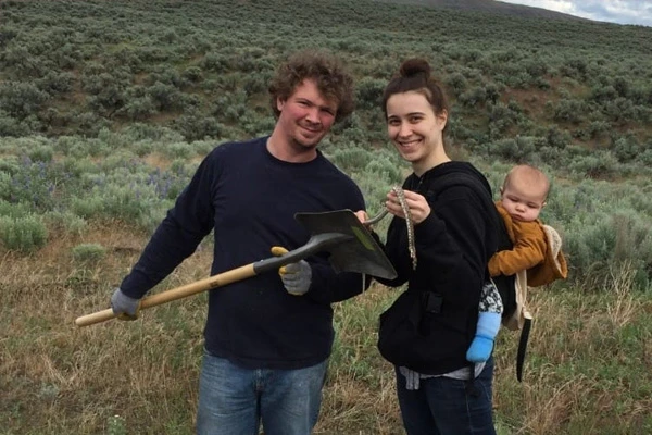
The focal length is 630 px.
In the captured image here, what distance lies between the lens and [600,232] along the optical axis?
231 inches

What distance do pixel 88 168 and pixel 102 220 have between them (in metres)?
3.67

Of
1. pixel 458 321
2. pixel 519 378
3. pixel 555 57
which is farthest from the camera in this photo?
pixel 555 57

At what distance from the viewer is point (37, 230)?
18.4ft

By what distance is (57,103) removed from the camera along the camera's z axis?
67.9 ft

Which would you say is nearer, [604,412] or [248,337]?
[248,337]

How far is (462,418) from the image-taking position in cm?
216

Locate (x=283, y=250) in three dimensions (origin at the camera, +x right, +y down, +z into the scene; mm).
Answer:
(-151, 117, 2211)

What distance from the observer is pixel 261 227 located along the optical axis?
2.32 metres

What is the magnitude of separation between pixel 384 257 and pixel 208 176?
2.60 feet

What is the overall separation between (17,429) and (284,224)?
6.53ft

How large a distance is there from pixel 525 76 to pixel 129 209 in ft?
68.3

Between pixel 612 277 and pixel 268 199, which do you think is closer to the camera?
pixel 268 199

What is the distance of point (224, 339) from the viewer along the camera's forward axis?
7.72 feet

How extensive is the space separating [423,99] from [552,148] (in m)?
19.0

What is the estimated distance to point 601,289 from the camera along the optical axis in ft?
17.1

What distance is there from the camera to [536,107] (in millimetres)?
23250

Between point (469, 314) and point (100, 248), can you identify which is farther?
point (100, 248)

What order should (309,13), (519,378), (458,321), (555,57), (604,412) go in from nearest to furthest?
(458,321) → (519,378) → (604,412) → (555,57) → (309,13)

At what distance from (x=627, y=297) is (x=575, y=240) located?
1134 mm

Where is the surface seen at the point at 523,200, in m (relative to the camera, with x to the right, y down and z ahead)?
(0.71, -0.06, 2.28)

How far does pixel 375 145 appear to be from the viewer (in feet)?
64.4

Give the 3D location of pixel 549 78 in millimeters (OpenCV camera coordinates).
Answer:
(8847, -5489, 24906)
